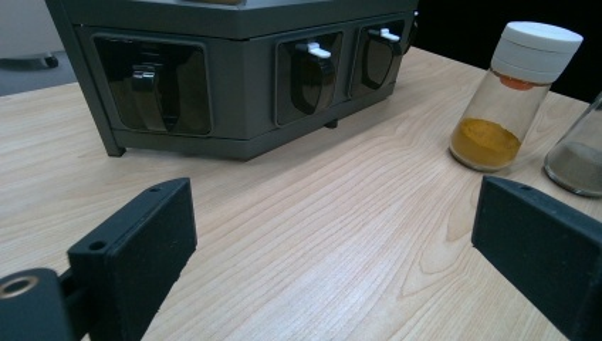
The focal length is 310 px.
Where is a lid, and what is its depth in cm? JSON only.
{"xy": [538, 46], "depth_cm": 28.2}
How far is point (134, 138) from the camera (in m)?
0.333
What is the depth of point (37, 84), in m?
1.823
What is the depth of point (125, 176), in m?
0.323
